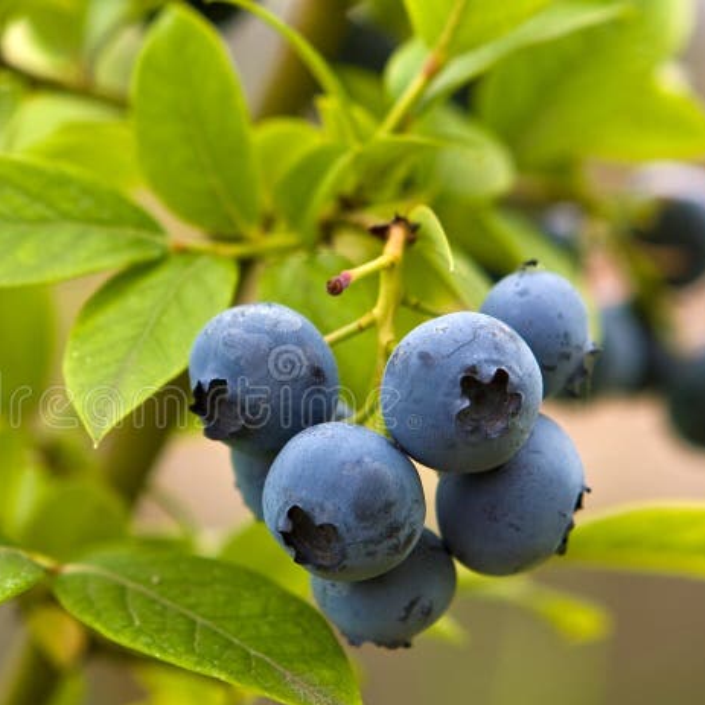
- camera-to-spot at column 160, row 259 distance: 204 mm
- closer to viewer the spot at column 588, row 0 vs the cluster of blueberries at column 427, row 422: The cluster of blueberries at column 427, row 422
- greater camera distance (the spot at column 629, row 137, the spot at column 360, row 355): The spot at column 629, row 137
